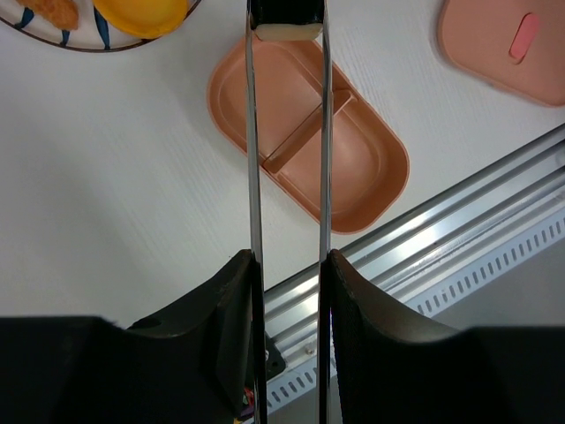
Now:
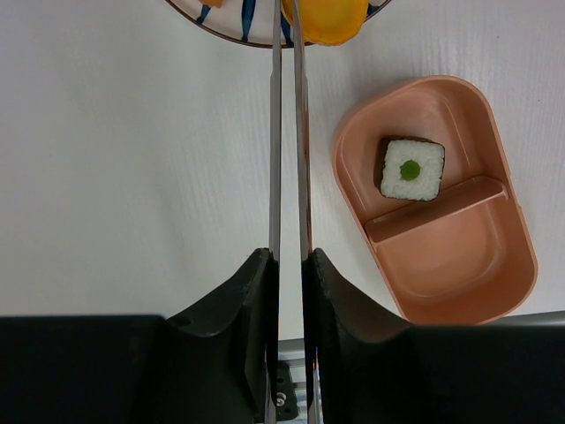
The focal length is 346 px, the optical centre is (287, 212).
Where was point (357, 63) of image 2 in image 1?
[205, 39]
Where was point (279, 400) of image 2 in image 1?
[265, 356]
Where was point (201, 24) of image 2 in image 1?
[66, 46]
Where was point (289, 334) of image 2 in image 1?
hidden
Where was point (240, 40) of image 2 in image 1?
[104, 49]
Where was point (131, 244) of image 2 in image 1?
[77, 260]
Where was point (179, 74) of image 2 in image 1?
[63, 94]
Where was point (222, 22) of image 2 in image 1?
[84, 41]
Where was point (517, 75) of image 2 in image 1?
[328, 10]
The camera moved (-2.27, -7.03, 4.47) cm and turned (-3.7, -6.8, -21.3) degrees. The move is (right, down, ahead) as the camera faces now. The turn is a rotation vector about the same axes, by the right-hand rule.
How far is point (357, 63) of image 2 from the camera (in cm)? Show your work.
Same point in image 1: (205, 39)
Lens distortion: small
Corrected for the turn = (205, 39) rotated by (3.7, 6.8, 21.3) degrees = (318, 1)
Disparity in y = 1 - 63 = -62 px
Pixels from centre = 1 - 212 = -211 px
Depth = (focal length × move down - pixels from centre × move ahead) / disparity = (346 × (-7.03) - (-211) × 4.47) / (-62) = (-2432.38 - (-943.17)) / (-62) = -1489.21 / (-62) = 24.0 cm
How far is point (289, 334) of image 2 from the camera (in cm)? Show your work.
Same point in image 1: hidden, so can't triangulate
Depth ≈ 32.4 cm
